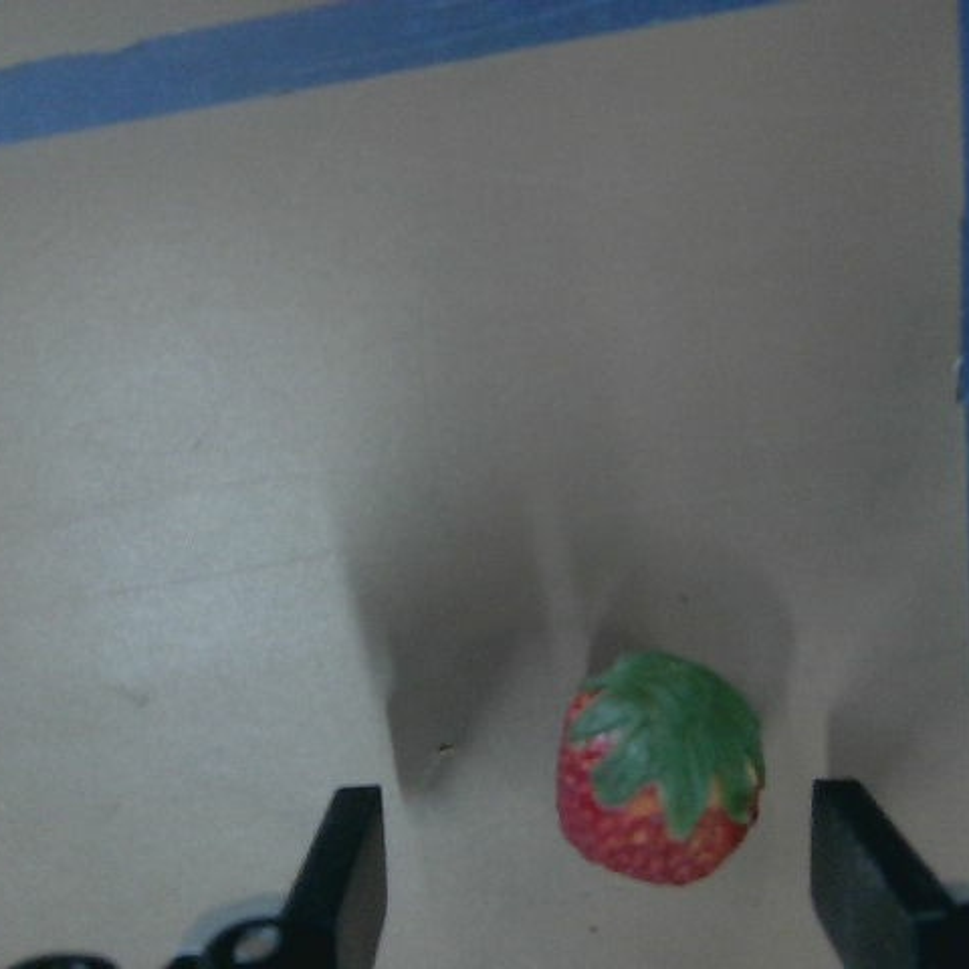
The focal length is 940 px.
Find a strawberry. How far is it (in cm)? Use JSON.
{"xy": [663, 758], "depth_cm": 13.0}
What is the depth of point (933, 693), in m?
0.15
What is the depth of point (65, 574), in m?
0.15
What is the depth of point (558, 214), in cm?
13.5
